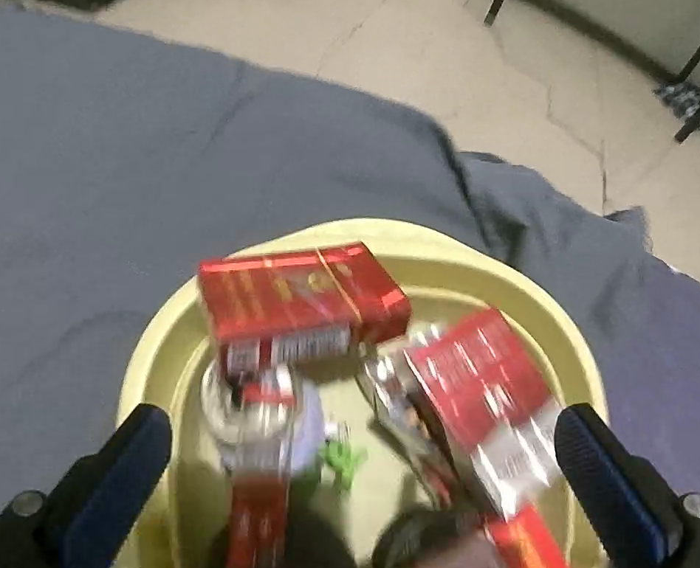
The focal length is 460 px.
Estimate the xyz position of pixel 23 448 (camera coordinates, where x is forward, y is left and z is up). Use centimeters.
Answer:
(18.0, 17.0, -8.5)

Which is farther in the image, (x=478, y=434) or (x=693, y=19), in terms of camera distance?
(x=693, y=19)

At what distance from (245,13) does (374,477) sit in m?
1.200

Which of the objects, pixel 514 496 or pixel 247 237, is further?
pixel 247 237

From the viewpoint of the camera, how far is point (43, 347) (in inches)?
8.10

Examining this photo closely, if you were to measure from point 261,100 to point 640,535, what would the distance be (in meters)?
0.322

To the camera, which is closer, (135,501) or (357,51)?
(135,501)

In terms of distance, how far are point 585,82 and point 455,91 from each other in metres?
0.557

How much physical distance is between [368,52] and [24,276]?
103.1cm

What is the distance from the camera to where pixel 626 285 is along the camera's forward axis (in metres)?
0.276

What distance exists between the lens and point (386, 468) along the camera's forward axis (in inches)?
8.04

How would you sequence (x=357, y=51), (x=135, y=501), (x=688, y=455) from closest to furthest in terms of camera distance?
(x=135, y=501), (x=688, y=455), (x=357, y=51)

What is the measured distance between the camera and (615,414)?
0.260 metres

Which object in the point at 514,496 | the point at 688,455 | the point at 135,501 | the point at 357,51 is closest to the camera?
the point at 135,501

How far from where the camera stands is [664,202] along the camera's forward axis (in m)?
1.048

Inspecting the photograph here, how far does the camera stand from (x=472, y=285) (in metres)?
0.244

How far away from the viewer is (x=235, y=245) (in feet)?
0.840

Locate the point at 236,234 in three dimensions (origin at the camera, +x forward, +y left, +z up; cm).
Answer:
(25.9, 6.6, 2.9)

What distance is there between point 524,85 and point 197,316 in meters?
1.221

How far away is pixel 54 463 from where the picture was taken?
0.182 metres

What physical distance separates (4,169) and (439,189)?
302mm

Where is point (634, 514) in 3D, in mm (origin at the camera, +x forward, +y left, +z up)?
(64, -53, -43)

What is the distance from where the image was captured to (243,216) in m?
0.265
